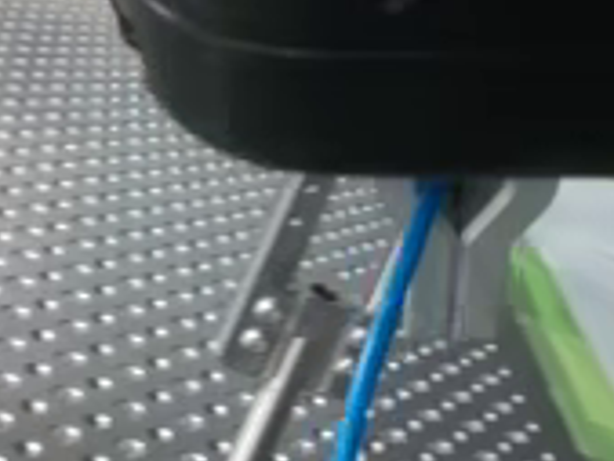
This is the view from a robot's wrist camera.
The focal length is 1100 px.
The z-distance from the camera to the surface at (579, 274) is 65.1 cm.
The z-distance from the camera to the surface at (339, 411) is 40.7 cm.
The z-distance from the camera to the surface at (386, 433) is 40.9 cm.
The z-distance from the camera to the surface at (219, 317) is 43.6 cm.
The z-distance from the camera to the surface at (274, 411) is 21.8 cm.
The z-distance from the camera to the surface at (132, 292) is 42.6 cm.
